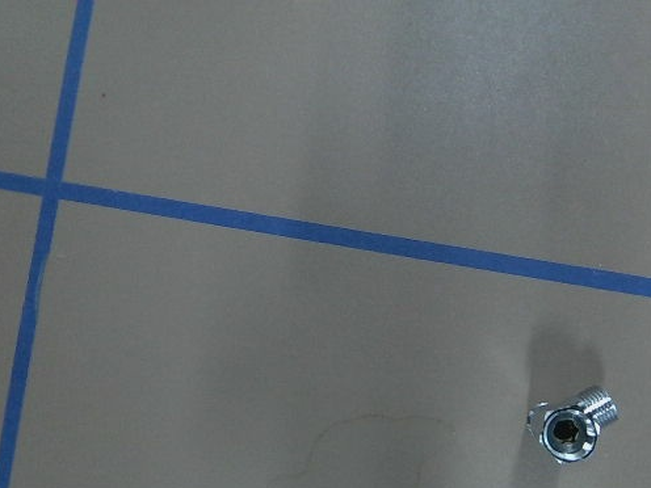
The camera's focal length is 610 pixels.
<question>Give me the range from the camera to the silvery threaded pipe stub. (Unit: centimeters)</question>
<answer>28.0</answer>
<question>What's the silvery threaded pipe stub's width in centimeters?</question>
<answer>2.6</answer>
